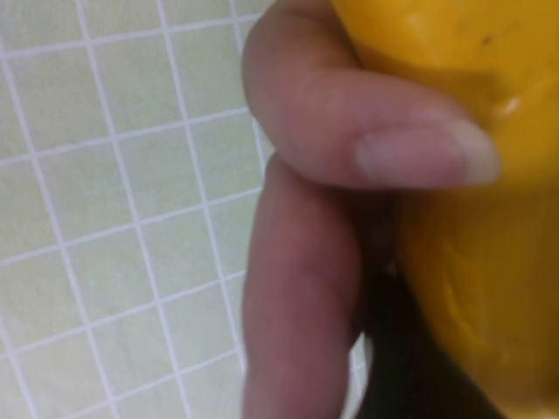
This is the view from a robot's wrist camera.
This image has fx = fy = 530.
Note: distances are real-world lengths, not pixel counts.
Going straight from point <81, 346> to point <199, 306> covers 8 cm.
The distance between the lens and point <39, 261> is 32 cm.
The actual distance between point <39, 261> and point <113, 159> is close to 8 cm.
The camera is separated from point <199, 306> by 37 cm.
